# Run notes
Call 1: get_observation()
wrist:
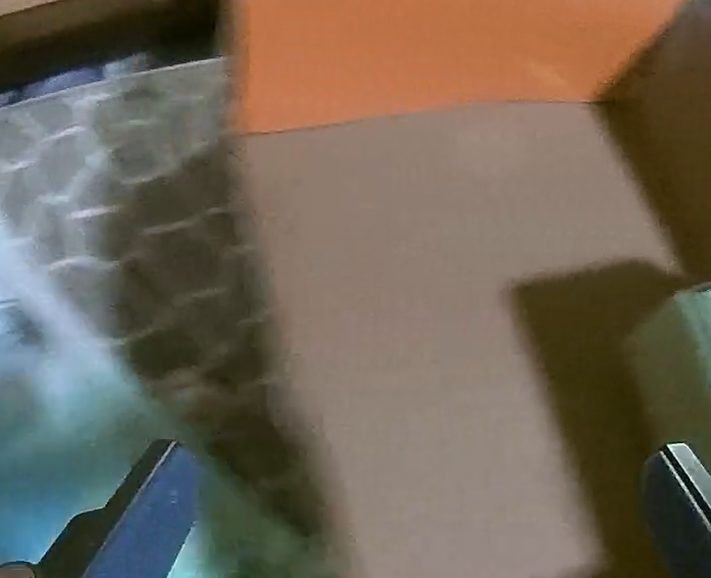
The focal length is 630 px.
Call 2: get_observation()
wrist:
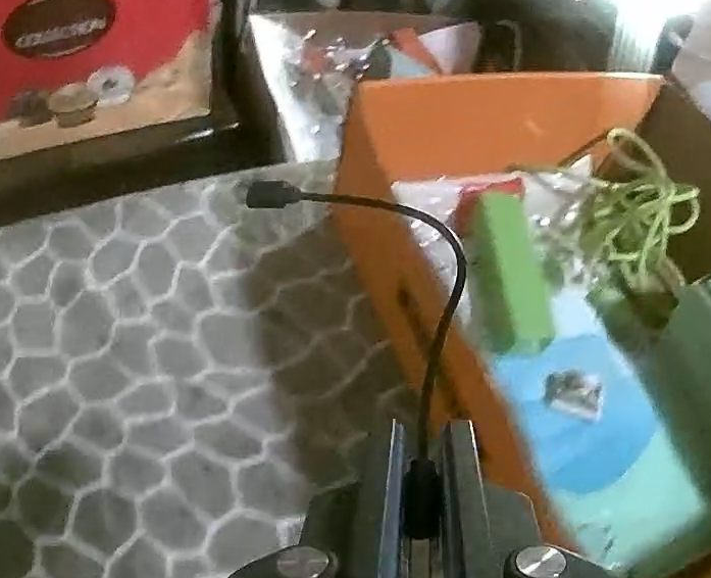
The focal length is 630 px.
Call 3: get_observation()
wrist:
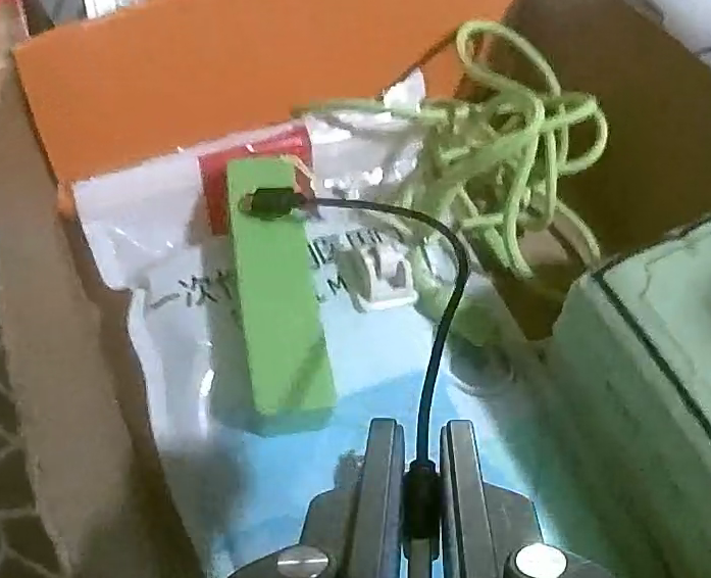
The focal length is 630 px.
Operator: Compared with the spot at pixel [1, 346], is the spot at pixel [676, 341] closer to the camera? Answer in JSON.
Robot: {"value": true}
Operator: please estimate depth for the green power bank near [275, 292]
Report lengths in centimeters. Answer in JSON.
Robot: {"value_cm": 20.0}
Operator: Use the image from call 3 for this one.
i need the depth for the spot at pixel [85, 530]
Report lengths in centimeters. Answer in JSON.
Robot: {"value_cm": 12.1}
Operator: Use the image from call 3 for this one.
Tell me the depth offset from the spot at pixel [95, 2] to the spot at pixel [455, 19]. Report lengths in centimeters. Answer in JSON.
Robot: {"value_cm": -27.5}
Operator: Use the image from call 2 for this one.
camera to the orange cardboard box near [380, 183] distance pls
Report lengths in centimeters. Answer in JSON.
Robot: {"value_cm": 29.3}
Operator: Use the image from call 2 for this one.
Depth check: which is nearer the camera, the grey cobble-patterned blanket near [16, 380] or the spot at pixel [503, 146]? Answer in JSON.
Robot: {"value": "grey cobble-patterned blanket near [16, 380]"}
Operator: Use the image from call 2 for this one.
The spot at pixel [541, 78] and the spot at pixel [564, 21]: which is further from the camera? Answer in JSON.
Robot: {"value": "spot at pixel [564, 21]"}
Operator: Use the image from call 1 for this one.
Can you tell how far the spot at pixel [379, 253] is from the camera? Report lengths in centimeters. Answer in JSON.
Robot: {"value_cm": 28.4}
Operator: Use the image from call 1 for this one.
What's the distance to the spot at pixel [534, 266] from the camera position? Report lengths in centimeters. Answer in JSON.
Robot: {"value_cm": 29.5}
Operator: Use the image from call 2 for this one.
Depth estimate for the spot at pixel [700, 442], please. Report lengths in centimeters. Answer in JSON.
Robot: {"value_cm": 29.6}
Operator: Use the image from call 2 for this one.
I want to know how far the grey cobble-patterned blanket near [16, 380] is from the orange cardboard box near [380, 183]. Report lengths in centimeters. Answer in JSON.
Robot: {"value_cm": 21.2}
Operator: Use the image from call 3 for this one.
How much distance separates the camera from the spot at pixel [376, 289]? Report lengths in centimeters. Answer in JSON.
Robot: {"value_cm": 22.0}
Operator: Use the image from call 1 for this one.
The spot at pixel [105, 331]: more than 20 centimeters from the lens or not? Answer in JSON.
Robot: {"value": true}
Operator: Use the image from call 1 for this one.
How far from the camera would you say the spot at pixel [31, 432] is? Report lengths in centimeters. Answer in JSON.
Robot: {"value_cm": 19.4}
